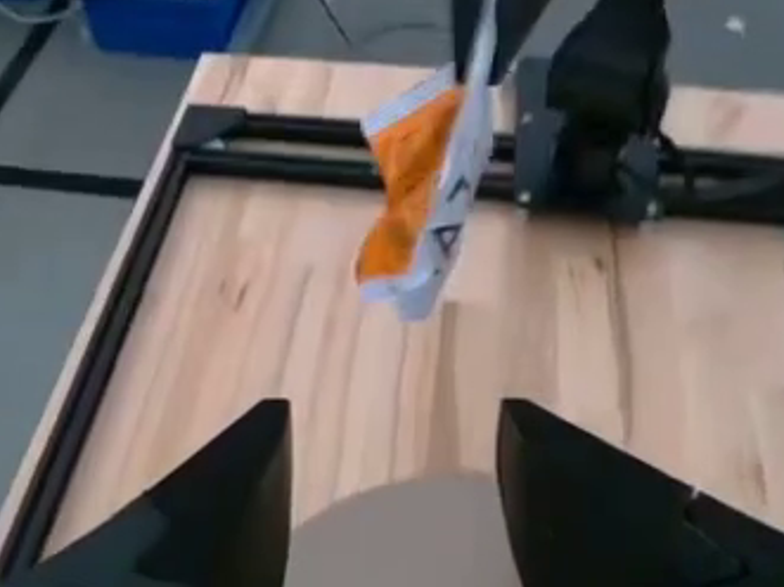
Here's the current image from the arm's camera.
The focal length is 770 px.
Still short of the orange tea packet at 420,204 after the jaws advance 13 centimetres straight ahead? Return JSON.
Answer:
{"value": false}
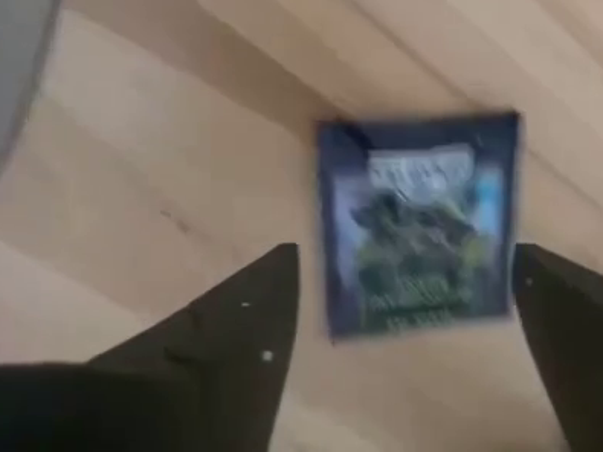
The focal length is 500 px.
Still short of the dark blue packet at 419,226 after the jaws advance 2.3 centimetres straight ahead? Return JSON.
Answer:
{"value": true}
